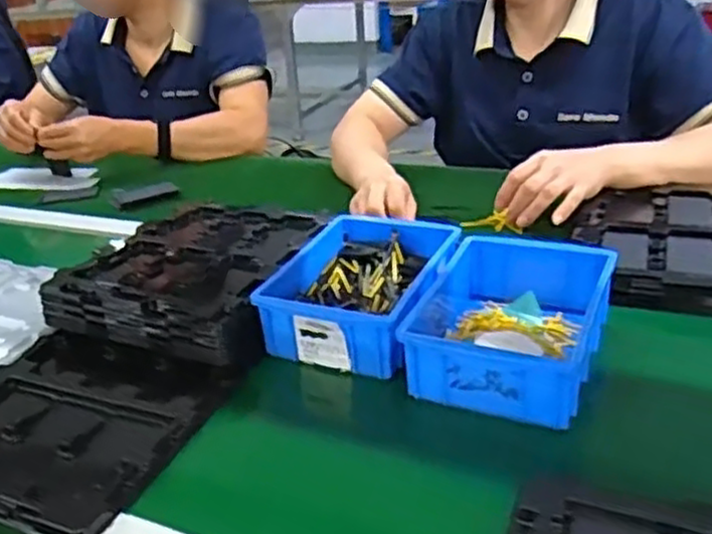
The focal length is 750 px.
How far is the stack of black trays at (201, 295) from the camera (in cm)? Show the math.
Endpoints: (40, 287), (263, 340)
Real size ~ 25.0 cm
Apparent size = sqrt((263 - 40)**2 + (340 - 287)**2) = 229 px
Distance = focal length * real size / apparent size = 750 * 25.0 / 229 = 81.9 cm
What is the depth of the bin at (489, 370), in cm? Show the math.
Endpoints: (397, 327), (589, 369)
Real size ~ 17.0 cm
Apparent size = sqrt((589 - 397)**2 + (369 - 327)**2) = 197 px
Distance = focal length * real size / apparent size = 750 * 17.0 / 197 = 64.7 cm
